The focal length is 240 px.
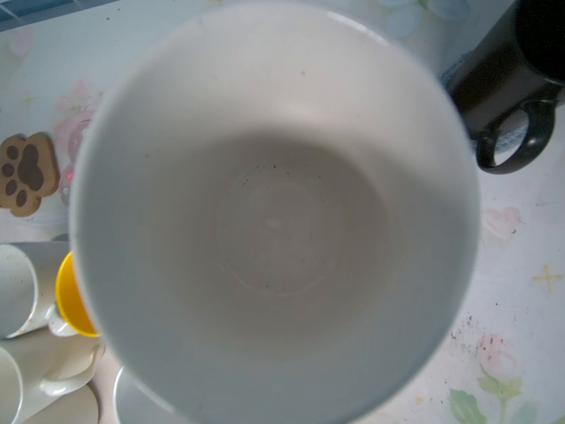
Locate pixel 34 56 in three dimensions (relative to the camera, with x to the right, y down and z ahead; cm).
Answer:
(-39.7, -23.1, 37.6)

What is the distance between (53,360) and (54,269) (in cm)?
8.6

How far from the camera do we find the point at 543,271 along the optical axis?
250mm

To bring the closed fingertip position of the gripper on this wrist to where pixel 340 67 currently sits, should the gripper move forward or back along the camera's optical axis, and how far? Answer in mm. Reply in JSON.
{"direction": "back", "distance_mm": 40}

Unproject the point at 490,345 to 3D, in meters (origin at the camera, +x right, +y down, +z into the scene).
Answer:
(0.217, 0.130, 0.251)

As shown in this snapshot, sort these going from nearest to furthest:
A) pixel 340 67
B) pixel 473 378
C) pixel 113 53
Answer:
pixel 340 67 < pixel 473 378 < pixel 113 53

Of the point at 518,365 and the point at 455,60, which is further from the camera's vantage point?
the point at 455,60

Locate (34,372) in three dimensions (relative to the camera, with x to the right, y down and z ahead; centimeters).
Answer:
(-24.3, 14.6, 21.9)

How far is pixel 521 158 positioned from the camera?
19.5cm

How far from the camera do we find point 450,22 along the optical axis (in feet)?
0.934

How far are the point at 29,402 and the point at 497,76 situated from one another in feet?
1.617

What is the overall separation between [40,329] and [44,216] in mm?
175

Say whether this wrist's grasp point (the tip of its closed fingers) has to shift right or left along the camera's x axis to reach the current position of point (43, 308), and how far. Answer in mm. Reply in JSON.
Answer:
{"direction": "left", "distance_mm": 243}

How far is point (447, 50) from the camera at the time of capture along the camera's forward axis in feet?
0.927

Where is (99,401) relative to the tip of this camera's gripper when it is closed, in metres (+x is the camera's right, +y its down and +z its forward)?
(-0.246, 0.186, 0.213)

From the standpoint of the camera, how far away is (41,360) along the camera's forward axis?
0.742 ft

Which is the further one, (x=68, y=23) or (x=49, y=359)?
(x=68, y=23)

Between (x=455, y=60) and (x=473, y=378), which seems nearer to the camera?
(x=473, y=378)

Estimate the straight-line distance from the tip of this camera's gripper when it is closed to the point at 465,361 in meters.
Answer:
0.270

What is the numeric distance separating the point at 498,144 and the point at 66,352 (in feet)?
1.663

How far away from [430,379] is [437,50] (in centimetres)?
34.3

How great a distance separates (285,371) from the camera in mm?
76

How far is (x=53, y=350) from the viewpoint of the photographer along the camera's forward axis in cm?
23.8

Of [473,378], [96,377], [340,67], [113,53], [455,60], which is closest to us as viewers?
[340,67]

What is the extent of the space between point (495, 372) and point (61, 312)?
0.432 meters

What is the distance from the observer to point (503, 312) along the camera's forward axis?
0.252m

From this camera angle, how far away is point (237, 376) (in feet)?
0.203
